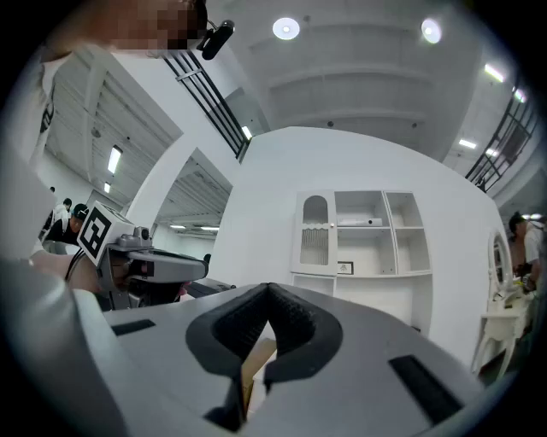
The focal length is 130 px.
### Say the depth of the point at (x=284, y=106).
3.34 metres

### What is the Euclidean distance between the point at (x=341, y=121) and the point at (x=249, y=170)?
4.10 metres

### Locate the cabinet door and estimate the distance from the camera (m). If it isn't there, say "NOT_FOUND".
(x=315, y=233), 0.86 metres

